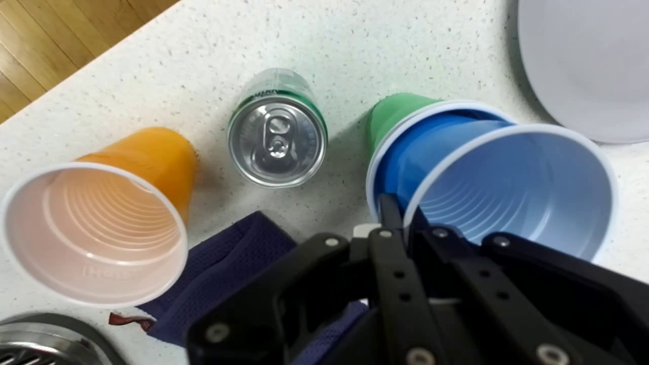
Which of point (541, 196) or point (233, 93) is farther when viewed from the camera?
point (233, 93)

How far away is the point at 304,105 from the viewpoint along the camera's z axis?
0.196 meters

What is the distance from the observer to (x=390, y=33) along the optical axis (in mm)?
280

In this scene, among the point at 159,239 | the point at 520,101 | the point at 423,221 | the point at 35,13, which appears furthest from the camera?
the point at 35,13

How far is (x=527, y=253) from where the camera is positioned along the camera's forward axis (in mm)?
113

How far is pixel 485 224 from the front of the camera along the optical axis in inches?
8.00

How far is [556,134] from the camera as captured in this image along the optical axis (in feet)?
0.467

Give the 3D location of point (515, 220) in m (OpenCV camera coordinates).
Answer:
(0.097, 0.020, 0.192)

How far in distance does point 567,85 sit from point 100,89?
0.368 metres

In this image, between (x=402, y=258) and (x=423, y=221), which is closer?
(x=402, y=258)

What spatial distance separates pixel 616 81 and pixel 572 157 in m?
0.221

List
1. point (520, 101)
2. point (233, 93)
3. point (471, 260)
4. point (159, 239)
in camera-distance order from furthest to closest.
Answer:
point (520, 101), point (233, 93), point (159, 239), point (471, 260)

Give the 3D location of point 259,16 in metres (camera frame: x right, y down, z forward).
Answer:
(-0.048, -0.118, 0.265)

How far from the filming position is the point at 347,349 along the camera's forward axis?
83 mm

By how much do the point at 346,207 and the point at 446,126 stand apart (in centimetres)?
18.4

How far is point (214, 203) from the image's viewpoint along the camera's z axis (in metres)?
0.324

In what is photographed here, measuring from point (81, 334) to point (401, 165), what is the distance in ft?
1.152

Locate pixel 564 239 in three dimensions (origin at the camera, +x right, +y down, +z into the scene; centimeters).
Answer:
(11.1, 2.6, 17.4)

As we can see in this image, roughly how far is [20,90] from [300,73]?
3.718 feet

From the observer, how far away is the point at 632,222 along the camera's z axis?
15.31 inches

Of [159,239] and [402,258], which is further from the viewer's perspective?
[159,239]

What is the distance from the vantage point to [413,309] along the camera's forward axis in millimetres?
84

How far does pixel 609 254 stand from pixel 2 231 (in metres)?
0.522
